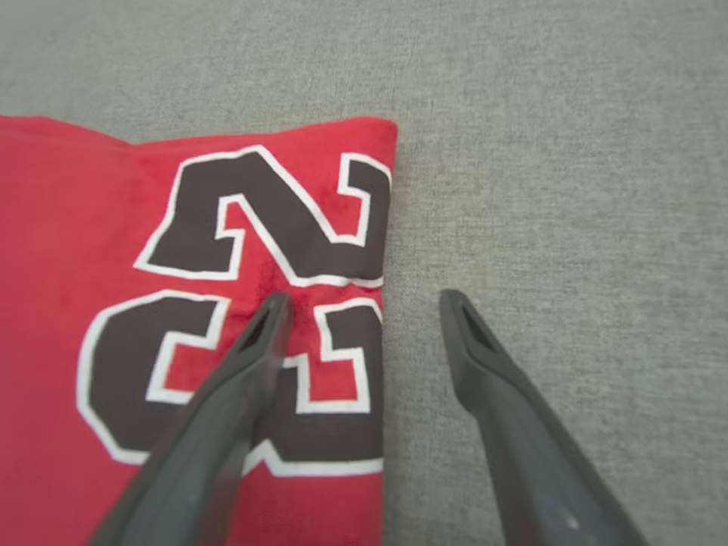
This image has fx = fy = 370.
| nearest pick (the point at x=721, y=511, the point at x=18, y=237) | point at x=721, y=511 |
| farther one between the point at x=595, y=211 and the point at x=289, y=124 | point at x=289, y=124 |
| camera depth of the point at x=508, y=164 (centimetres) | 12.6 |
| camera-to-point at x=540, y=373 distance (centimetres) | 10.0 |
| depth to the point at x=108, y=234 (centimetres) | 11.7 |
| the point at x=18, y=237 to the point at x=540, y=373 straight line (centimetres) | 17.0 |
